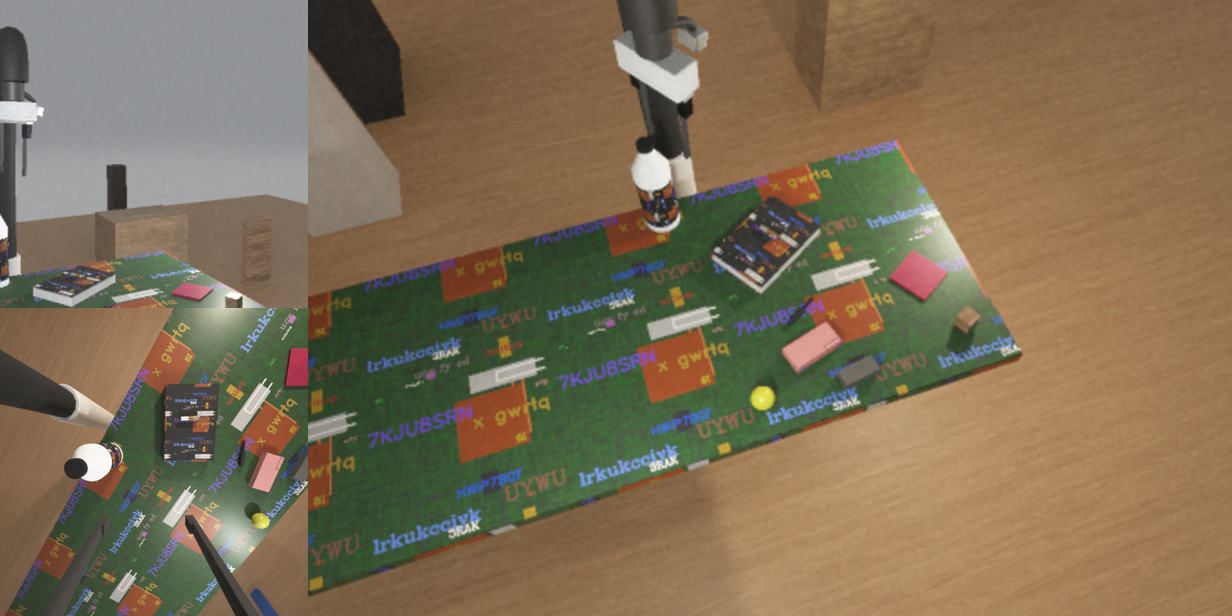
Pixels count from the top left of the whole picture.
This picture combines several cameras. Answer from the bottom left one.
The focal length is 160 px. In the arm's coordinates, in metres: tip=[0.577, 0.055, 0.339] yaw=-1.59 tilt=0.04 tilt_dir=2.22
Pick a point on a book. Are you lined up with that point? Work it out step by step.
Book: pixel (193, 433)
Going straight down, the gripper lands at: (149, 466)
Error right in the picture ≈ 0.109 m
Error up in the picture ≈ 0.087 m
Picture right, in the arm's axes = (cos(yaw), sin(yaw)) = (cos(-1.59), sin(-1.59)) = (-0.019, -1.000)
Picture up, in the arm's axes = (-sin(yaw), cos(yaw)) = (1.000, -0.019)
Move = error right × picture right + error up × picture up = 0.109 × (-0.019, -1.000) + 0.087 × (1.000, -0.019) = (0.085, -0.111) m
New position = tip + move = (0.577, 0.055) + (0.085, -0.111) = (0.662, -0.056) m
Distance to move = √(0.085² + (-0.111)²) = 0.140 m
Lined up (within 0.02 m)? 0.140 ≥ 0.02, so no
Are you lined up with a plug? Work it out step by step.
Plug: pixel (242, 455)
Going straight down, the gripper lands at: (149, 466)
Error right in the picture ≈ 0.239 m
Error up in the picture ≈ 0.029 m
Picture right, in the arm's axes = (cos(yaw), sin(yaw)) = (cos(-1.59), sin(-1.59)) = (-0.019, -1.000)
Picture up, in the arm's axes = (-sin(yaw), cos(yaw)) = (1.000, -0.019)
Move = error right × picture right + error up × picture up = 0.239 × (-0.019, -1.000) + 0.029 × (1.000, -0.019) = (0.024, -0.240) m
New position = tip + move = (0.577, 0.055) + (0.024, -0.240) = (0.601, -0.185) m
Distance to move = √(0.024² + (-0.240)²) = 0.241 m
Lined up (within 0.02 m)? 0.241 ≥ 0.02, so no
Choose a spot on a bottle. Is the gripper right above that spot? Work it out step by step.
Bottle: pixel (93, 461)
Going straight down, the gripper lands at: (149, 466)
Error right in the picture ≈ -0.089 m
Error up in the picture ≈ 0.038 m
Picture right, in the arm's axes = (cos(yaw), sin(yaw)) = (cos(-1.59), sin(-1.59)) = (-0.019, -1.000)
Picture up, in the arm's axes = (-sin(yaw), cos(yaw)) = (1.000, -0.019)
Move = error right × picture right + error up × picture up = -0.089 × (-0.019, -1.000) + 0.038 × (1.000, -0.019) = (0.040, 0.088) m
New position = tip + move = (0.577, 0.055) + (0.040, 0.088) = (0.617, 0.143) m
Distance to move = √(0.040² + 0.088²) = 0.097 m
Lined up (within 0.02 m)? 0.097 ≥ 0.02, so no
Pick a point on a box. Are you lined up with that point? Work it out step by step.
Box: pixel (265, 472)
Going straight down, the gripper lands at: (149, 466)
Error right in the picture ≈ 0.297 m
Error up in the picture ≈ -0.012 m
Picture right, in the arm's axes = (cos(yaw), sin(yaw)) = (cos(-1.59), sin(-1.59)) = (-0.019, -1.000)
Picture up, in the arm's axes = (-sin(yaw), cos(yaw)) = (1.000, -0.019)
Move = error right × picture right + error up × picture up = 0.297 × (-0.019, -1.000) + (-0.012) × (1.000, -0.019) = (-0.018, -0.297) m
New position = tip + move = (0.577, 0.055) + (-0.018, -0.297) = (0.559, -0.242) m
Distance to move = √((-0.018)² + (-0.297)²) = 0.298 m
Lined up (within 0.02 m)? 0.298 ≥ 0.02, so no
